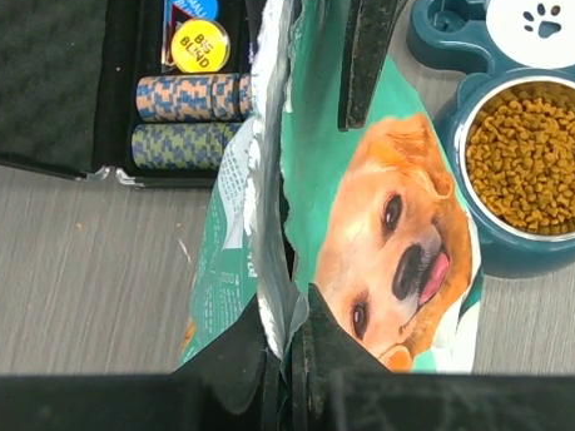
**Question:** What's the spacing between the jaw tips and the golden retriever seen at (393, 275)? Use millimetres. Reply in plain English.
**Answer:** 64 millimeters away.

